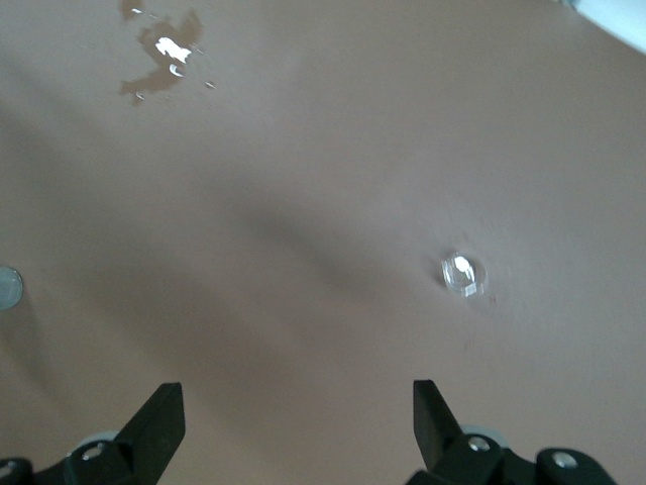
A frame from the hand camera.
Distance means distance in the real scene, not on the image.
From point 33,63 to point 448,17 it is 67.3 cm.
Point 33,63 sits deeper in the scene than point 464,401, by 15.8 cm.
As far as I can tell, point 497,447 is 10.3 cm from the camera.
